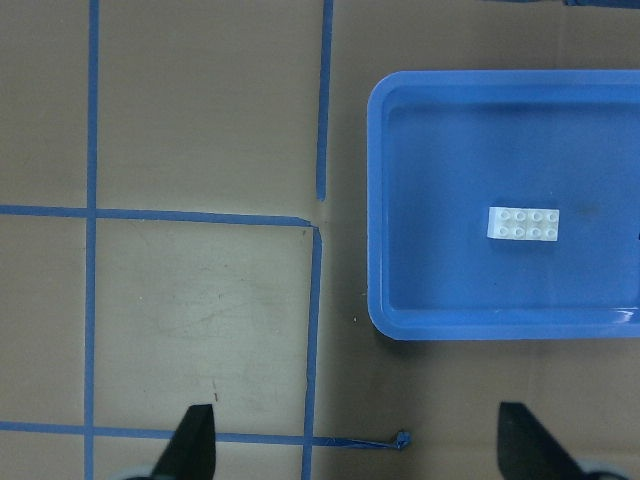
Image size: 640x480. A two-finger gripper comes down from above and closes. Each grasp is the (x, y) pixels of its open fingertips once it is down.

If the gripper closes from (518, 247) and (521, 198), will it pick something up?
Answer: Yes

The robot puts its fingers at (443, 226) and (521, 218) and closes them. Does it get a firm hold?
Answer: No

